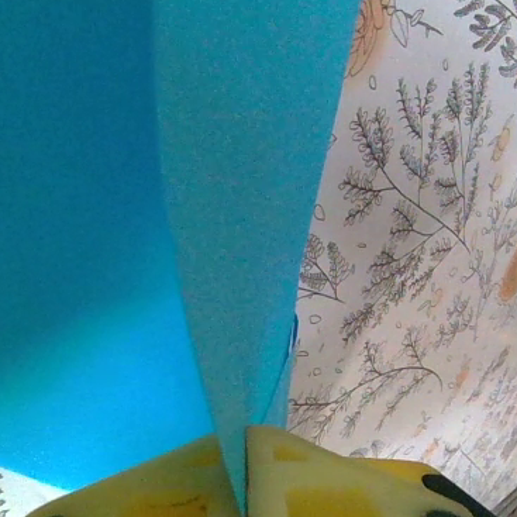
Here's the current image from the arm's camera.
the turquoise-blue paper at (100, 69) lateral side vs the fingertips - Left
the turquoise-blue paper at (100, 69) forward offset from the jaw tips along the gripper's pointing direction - 0.9 in
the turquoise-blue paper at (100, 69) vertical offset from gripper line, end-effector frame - 2.4 in up
